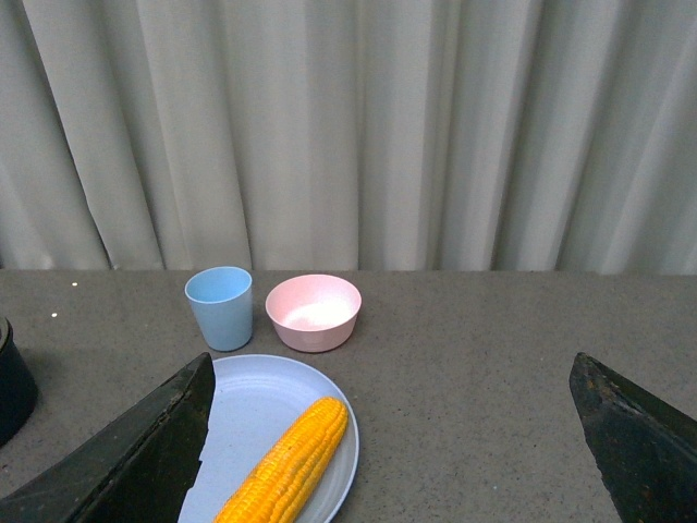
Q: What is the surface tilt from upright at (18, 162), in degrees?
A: around 5°
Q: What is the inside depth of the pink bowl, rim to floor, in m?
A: around 0.040 metres
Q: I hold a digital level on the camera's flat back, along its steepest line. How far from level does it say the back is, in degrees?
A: around 61°
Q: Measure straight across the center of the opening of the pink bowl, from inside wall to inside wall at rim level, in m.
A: around 0.117 metres
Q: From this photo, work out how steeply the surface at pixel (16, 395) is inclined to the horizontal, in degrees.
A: around 86°
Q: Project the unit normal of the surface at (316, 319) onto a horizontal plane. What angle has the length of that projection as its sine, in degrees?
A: around 5°
